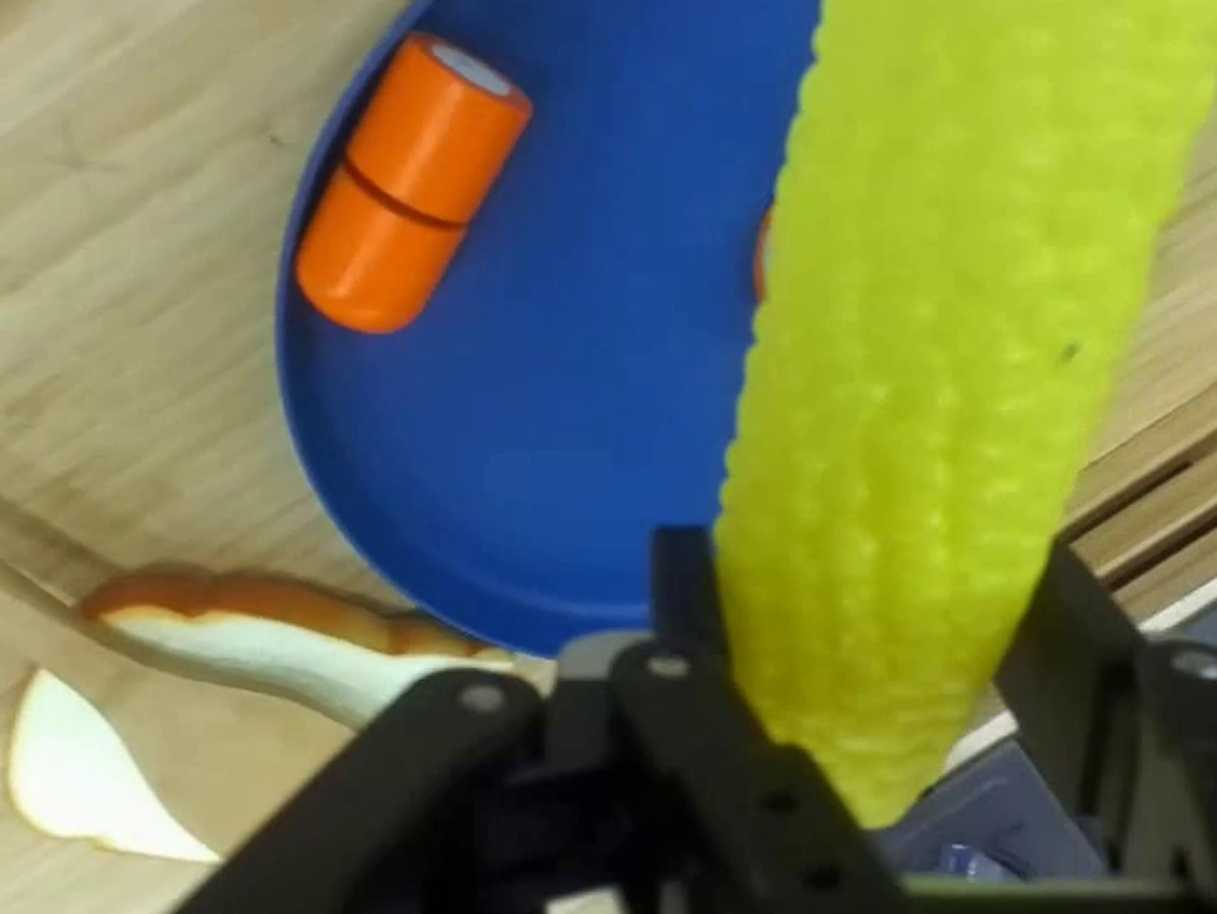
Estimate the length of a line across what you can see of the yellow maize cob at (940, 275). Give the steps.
Actual size ~ 4.1 cm
Edges: (770, 210), (1128, 347)
Apparent size = sqrt((1128 - 770)**2 + (347 - 210)**2) = 383 px
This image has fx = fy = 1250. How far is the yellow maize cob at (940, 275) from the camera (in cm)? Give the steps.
Depth = focal length * actual size / apparent size = 1250 * 4.1 / 383 = 13.4 cm
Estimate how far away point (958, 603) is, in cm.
14.2
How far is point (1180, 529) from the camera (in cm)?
41.6
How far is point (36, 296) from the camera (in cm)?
30.1
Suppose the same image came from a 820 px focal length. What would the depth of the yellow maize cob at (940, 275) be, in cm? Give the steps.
Depth = focal length * actual size / apparent size = 820 * 4.1 / 383 = 8.8 cm
